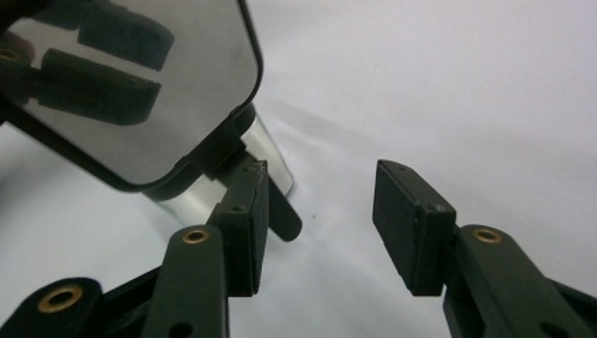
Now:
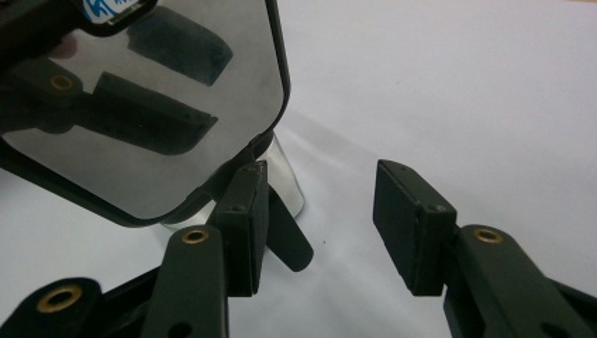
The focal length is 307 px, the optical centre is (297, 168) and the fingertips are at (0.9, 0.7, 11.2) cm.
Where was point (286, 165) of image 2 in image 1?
[272, 145]
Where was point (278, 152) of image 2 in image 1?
[261, 131]
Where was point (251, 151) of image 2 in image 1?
[233, 125]
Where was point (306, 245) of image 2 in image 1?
[297, 221]
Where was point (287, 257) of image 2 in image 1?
[280, 231]
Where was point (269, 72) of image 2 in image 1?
[240, 43]
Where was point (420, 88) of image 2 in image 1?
[399, 69]
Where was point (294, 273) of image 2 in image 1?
[286, 244]
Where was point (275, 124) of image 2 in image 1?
[252, 97]
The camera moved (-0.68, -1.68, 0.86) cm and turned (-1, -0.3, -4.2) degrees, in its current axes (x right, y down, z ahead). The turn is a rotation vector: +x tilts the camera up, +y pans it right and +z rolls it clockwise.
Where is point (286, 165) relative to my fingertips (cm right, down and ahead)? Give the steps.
In image 1: (272, 145)
Lens distortion: small
With the camera's turn undone = (272, 145) rotated by (1, 0.3, 4.2) degrees = (276, 138)
Parallax in y = 138 − 165 = -27 px
Pixels from centre = 138 − 168 = -30 px
Depth = (focal length × move down − pixels from centre × move ahead) ÷ parallax = (307 × (-1.68) − (-30) × 0.86) ÷ (-27) = (-515.76 − (-25.8)) ÷ (-27) = -489.96 ÷ (-27) = 18.1 cm
Right of the camera = (x − centre x) × depth ÷ focal length = (286 − 297) × 18.1 ÷ 307 = -0.6 cm
Down from the camera = (y − centre y) × depth ÷ focal length = (165 − 168) × 18.1 ÷ 307 = -0.2 cm
From the fingertips = (right, down, depth) − fingertips = (-0.6, -0.2, 18.1) − (0.9, 0.7, 11.2) = (-1.5, -0.9, 6.9) cm
Between the fingers? no
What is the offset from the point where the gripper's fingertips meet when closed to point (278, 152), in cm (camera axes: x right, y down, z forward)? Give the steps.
In image 1: (261, 131)
Lens distortion: small
With the camera's turn undone = (261, 131) rotated by (1, 0.3, 4.2) degrees = (266, 123)
Parallax in y = 123 − 152 = -29 px
Pixels from centre = 123 − 168 = -45 px
Depth = (focal length × move down − pixels from centre × move ahead) ÷ parallax = (307 × (-1.68) − (-45) × 0.86) ÷ (-29) = (-515.76 − (-38.7)) ÷ (-29) = -477.06 ÷ (-29) = 16.5 cm
Right of the camera = (x − centre x) × depth ÷ focal length = (278 − 297) × 16.5 ÷ 307 = -1.0 cm
Down from the camera = (y − centre y) × depth ÷ focal length = (152 − 168) × 16.5 ÷ 307 = -0.9 cm
From the fingertips = (right, down, depth) − fingertips = (-1.0, -0.9, 16.5) − (0.9, 0.7, 11.2) = (-1.9, -1.6, 5.3) cm
Between the fingers? no
